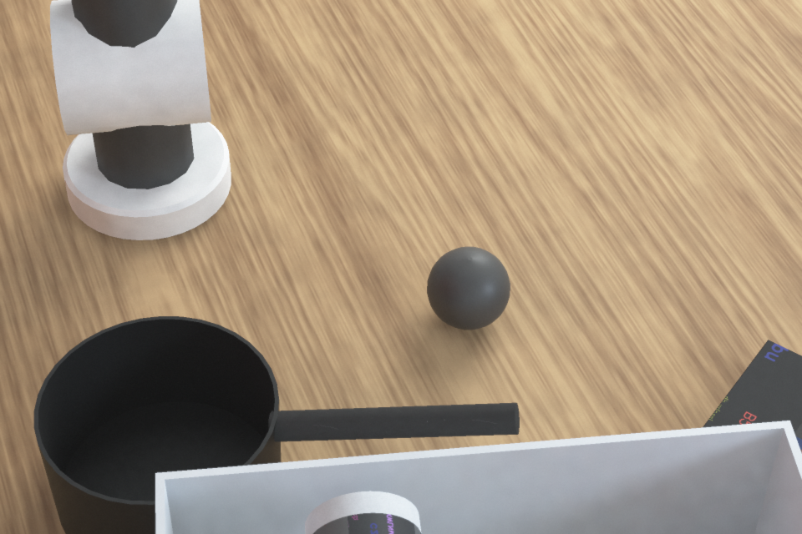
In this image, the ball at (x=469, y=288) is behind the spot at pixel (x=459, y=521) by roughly 0.7 feet.
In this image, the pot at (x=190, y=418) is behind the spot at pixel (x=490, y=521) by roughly 0.6 feet.
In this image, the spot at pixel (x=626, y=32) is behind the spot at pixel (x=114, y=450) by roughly 1.2 feet.
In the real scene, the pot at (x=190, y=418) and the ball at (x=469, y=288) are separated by 0.8 feet, point to point.
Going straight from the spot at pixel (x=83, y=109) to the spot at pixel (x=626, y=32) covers 1.9 feet.
